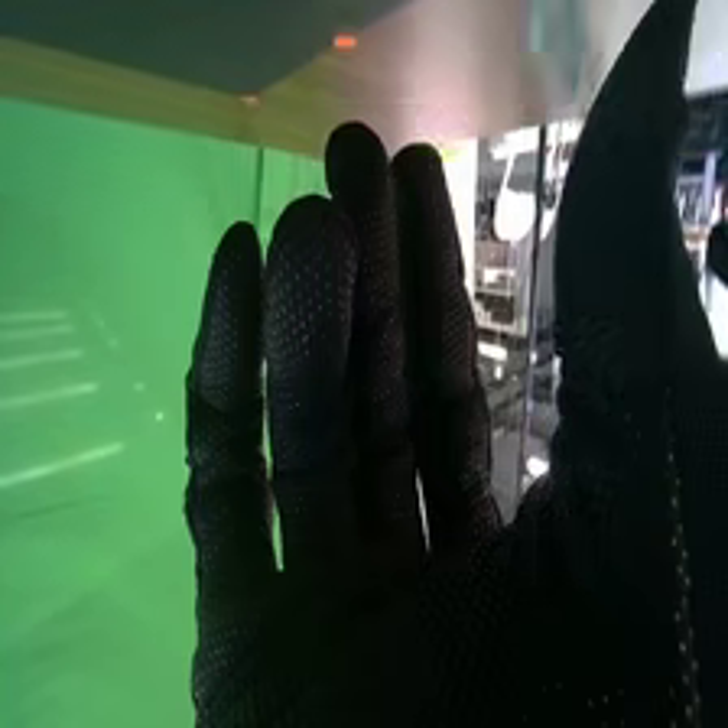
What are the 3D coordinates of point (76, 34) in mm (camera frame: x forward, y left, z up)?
(202, 161, 102)

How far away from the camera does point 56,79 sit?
0.818 ft

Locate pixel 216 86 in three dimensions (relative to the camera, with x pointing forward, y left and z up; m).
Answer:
(0.268, 0.111, 0.114)

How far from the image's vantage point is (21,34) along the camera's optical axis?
0.20 metres

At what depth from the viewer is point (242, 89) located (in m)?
0.28

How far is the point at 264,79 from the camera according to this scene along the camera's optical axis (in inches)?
10.38

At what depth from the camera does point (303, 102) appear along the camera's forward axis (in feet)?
1.03

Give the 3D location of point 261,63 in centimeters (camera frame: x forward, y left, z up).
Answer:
(24.3, 7.0, 11.2)

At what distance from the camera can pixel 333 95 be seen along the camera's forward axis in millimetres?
308

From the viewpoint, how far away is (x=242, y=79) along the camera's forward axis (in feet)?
0.86

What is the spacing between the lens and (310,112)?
34.1 cm

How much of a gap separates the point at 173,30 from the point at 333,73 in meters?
0.10

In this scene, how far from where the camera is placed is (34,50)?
0.21 metres
